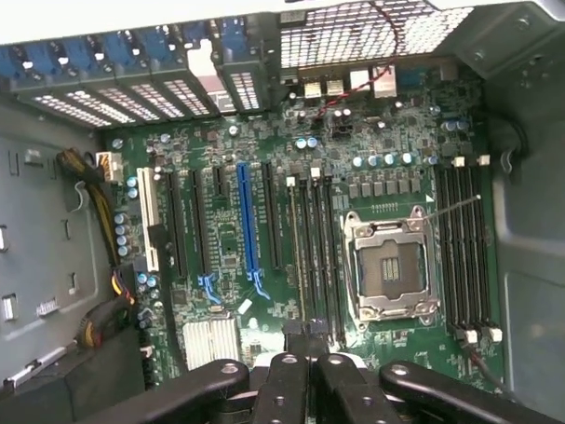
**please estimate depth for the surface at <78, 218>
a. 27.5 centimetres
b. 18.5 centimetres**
a

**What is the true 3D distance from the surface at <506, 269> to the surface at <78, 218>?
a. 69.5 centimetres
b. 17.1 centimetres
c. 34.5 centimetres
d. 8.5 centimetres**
c

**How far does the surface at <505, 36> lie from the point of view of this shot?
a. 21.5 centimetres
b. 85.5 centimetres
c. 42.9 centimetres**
a

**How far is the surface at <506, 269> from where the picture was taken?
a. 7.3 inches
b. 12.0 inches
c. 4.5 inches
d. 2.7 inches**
b

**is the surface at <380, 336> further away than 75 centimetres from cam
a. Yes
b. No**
b

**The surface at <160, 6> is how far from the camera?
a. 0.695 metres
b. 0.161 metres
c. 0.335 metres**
b

